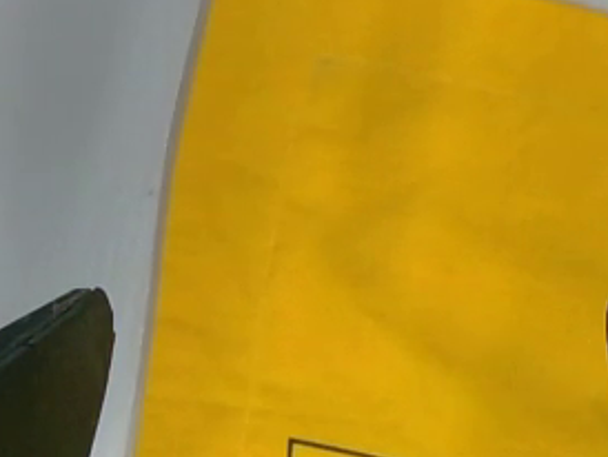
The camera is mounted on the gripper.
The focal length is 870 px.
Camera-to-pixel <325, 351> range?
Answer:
351 mm
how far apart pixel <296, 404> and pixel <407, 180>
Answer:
101 mm
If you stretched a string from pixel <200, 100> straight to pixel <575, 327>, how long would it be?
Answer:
185 mm
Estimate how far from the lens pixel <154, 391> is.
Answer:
341 mm
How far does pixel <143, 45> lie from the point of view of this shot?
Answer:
330 mm
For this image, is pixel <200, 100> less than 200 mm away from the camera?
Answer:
no
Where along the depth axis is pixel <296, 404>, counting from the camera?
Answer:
351 mm
